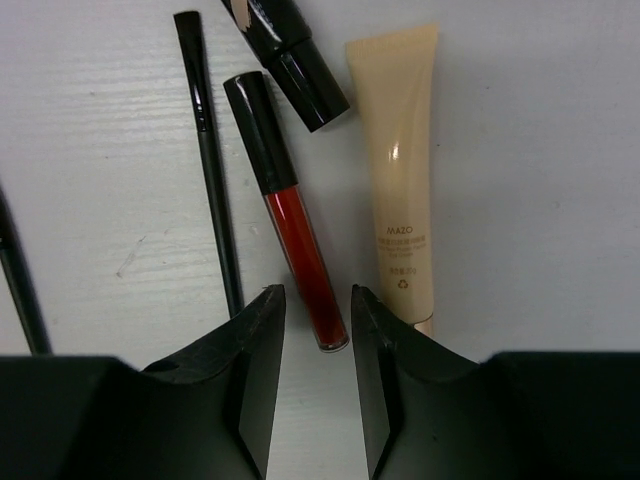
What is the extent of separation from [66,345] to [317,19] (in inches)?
6.26

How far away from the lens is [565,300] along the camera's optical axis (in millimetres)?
156

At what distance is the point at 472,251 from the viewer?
0.491 feet

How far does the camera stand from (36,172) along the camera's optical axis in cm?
14.0

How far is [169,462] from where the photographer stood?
5.3 centimetres

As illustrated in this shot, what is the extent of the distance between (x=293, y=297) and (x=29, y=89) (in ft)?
0.385

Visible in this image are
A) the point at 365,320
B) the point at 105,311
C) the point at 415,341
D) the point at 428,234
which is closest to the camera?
the point at 415,341

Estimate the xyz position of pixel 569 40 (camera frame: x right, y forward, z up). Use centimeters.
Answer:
(8.3, 12.7, 6.5)

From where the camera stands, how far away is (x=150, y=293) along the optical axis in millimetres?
155

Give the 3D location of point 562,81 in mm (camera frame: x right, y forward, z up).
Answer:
(83, 131, 53)

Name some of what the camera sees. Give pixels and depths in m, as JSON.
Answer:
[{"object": "thin black brush", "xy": [210, 160], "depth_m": 0.136}, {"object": "black-capped stick", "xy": [295, 60], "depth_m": 0.117}, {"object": "tan tube", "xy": [400, 170], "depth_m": 0.131}, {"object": "black cap", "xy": [262, 135], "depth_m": 0.127}]

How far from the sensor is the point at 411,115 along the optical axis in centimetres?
12.7

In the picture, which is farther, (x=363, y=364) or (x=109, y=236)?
(x=109, y=236)

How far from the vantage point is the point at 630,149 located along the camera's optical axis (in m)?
0.138

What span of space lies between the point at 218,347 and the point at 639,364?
7.3 centimetres

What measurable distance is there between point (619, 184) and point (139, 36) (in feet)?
0.574

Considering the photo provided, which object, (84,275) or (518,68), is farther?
(84,275)

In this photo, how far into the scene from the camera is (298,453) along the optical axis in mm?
179
